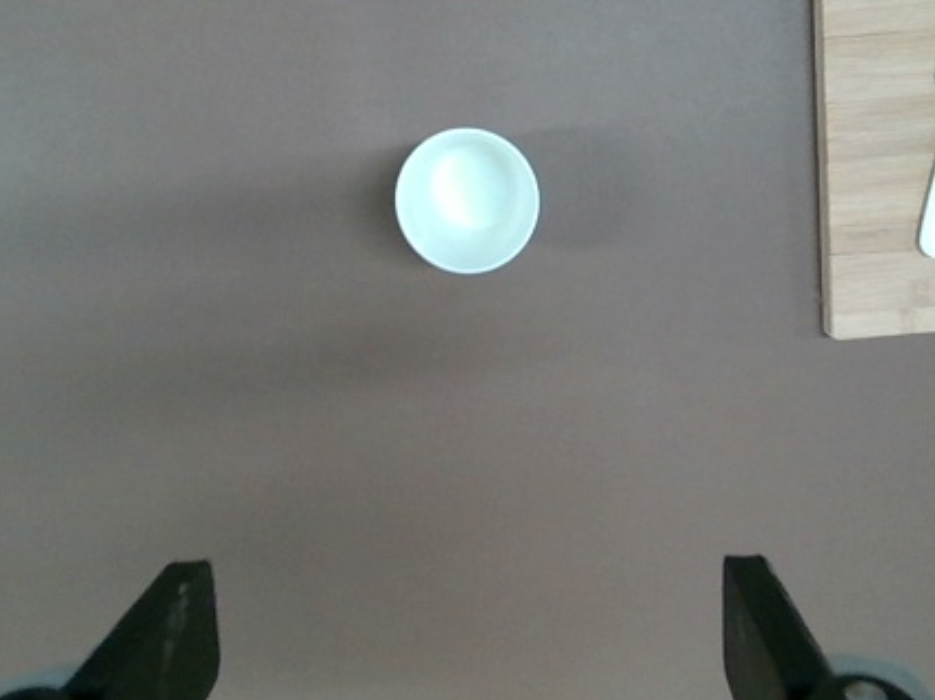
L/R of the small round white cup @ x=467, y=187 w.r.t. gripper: left
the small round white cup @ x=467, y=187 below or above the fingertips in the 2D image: above
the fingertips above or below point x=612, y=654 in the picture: above
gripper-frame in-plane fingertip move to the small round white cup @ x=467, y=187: left: 1.8 cm, then up: 6.1 cm
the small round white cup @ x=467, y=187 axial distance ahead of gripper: 31.6 cm
